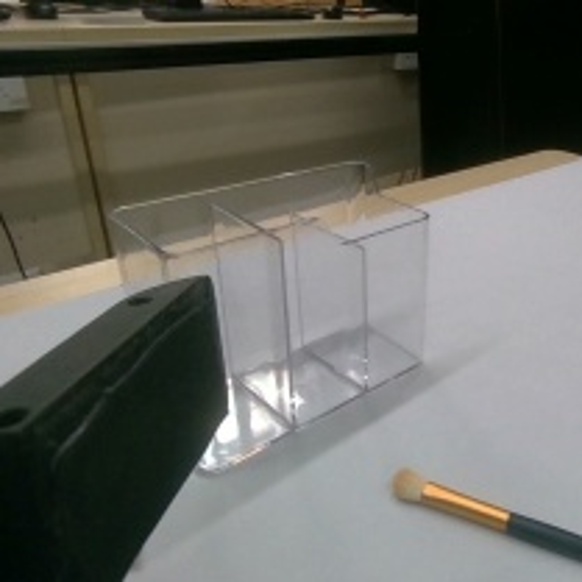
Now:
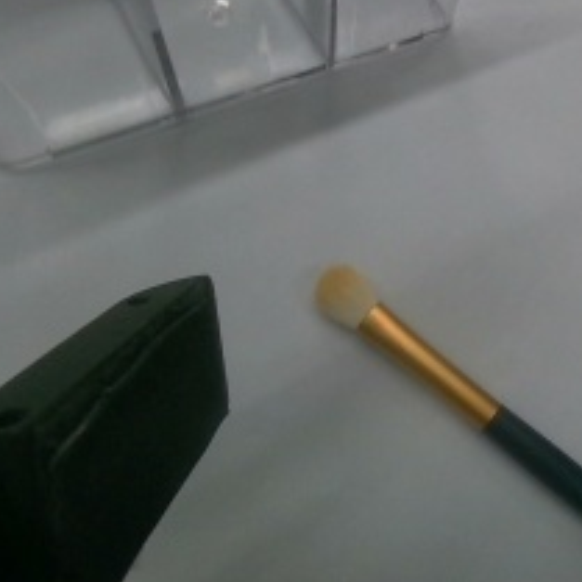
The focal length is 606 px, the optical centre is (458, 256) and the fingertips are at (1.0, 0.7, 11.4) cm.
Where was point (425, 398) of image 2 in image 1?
[466, 524]
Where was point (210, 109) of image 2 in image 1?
[307, 427]
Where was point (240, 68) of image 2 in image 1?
[320, 405]
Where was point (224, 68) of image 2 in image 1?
[313, 403]
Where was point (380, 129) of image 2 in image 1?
[400, 415]
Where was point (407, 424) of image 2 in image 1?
[459, 541]
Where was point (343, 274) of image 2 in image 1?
[405, 472]
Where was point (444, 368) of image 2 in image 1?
[472, 502]
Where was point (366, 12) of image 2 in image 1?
[376, 367]
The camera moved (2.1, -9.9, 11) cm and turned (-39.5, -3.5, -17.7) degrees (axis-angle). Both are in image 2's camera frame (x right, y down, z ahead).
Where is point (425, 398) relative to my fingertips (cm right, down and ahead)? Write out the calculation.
Match in image 1: (466, 524)
Lens distortion: small
Corrected for the turn = (466, 524) rotated by (39.5, 3.5, 17.7) degrees = (489, 89)
Disparity in y = 89 - 398 = -309 px
Pixels from centre = 89 - 256 = -167 px
Depth = (focal length × move down - pixels from centre × move ahead) / disparity = (606 × (-9.9) - (-167) × 11) / (-309) = (-5999.4 - (-1837)) / (-309) = -4162.4 / (-309) = 13.5 cm
Right of the camera = (x - centre x) × depth / focal length = (425 - 458) × 13.5 / 606 = -0.7 cm
Down from the camera = (y - centre y) × depth / focal length = (398 - 256) × 13.5 / 606 = 3.2 cm
From the fingertips = (right, down, depth) - fingertips = (-0.7, 3.2, 13.5) - (1.0, 0.7, 11.4) = (-1.7, 2.5, 2.1) cm
Between the fingers? no
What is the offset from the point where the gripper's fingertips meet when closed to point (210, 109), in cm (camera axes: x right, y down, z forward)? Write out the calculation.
Match in image 1: (307, 427)
Lens distortion: small
Corrected for the turn = (307, 427) rotated by (39.5, 3.5, 17.7) degrees = (359, -57)
Disparity in y = -57 - 109 = -166 px
Pixels from centre = -57 - 256 = -313 px
Depth = (focal length × move down - pixels from centre × move ahead) / disparity = (606 × (-9.9) - (-313) × 11) / (-166) = (-5999.4 - (-3443)) / (-166) = -2556.4 / (-166) = 15.4 cm
Right of the camera = (x - centre x) × depth / focal length = (210 - 458) × 15.4 / 606 = -6.3 cm
Down from the camera = (y - centre y) × depth / focal length = (109 - 256) × 15.4 / 606 = -3.7 cm
From the fingertips = (right, down, depth) - fingertips = (-6.3, -3.7, 15.4) - (1.0, 0.7, 11.4) = (-7.3, -4.4, 4.0) cm
Between the fingers? no
